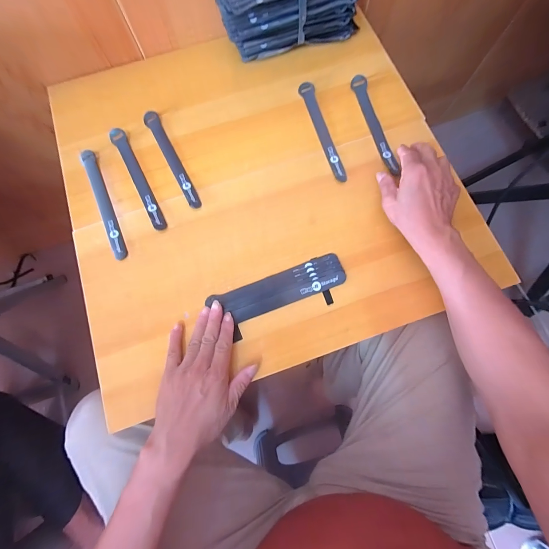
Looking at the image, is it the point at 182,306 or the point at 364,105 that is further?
the point at 364,105

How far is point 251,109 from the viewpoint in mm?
478

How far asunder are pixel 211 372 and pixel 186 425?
61mm

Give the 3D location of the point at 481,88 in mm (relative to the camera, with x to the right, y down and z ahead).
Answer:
(726, -653, 964)

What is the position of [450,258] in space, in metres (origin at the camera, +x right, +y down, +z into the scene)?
(0.216, -0.019, 0.338)

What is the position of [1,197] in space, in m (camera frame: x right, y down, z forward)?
(-0.838, -0.236, 0.843)

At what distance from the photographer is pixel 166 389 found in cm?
33.7

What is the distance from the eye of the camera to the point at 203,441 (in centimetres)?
31.9

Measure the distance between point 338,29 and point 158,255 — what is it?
1.627ft

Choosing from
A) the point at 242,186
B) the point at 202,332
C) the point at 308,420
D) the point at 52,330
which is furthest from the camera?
the point at 52,330

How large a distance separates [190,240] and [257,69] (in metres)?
0.336

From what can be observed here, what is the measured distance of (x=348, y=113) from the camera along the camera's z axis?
0.466 m

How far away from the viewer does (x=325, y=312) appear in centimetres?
38.6

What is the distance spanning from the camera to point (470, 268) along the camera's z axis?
1.092 feet

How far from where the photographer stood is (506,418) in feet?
0.975

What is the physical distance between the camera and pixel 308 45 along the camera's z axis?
1.617 ft

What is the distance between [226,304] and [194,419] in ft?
0.485

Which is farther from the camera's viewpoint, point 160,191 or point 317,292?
point 160,191

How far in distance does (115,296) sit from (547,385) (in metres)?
0.523

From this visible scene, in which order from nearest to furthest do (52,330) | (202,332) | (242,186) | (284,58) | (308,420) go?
(202,332) < (242,186) < (284,58) < (308,420) < (52,330)

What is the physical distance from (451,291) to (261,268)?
0.251 m

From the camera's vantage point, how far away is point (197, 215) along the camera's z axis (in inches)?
16.92
